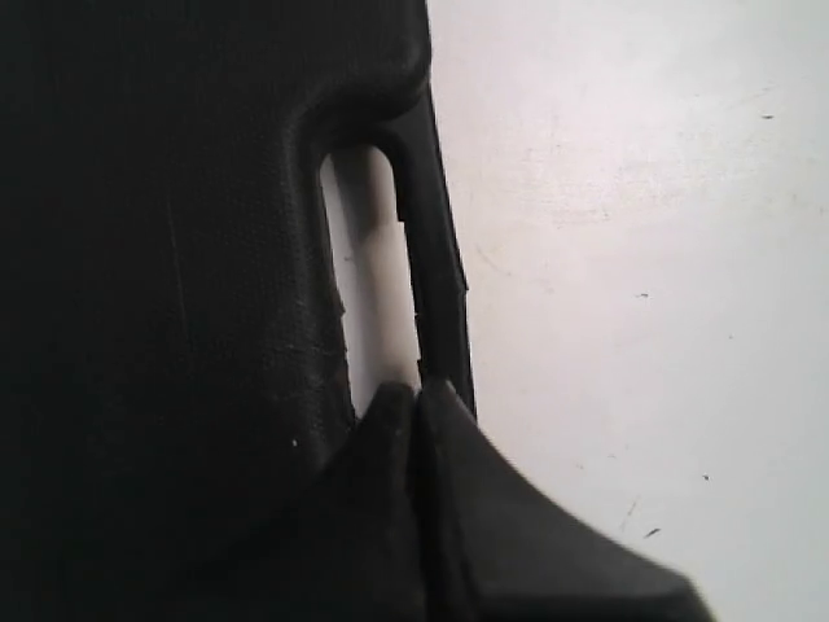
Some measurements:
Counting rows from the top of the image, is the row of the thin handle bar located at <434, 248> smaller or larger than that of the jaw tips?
The row number is smaller for the thin handle bar located at <434, 248>.

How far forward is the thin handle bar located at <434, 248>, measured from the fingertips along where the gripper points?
67 mm or so.

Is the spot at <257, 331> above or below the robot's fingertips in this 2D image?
The spot at <257, 331> appears above the robot's fingertips in the 2D image.

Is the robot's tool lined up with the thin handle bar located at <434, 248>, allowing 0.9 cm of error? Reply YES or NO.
NO

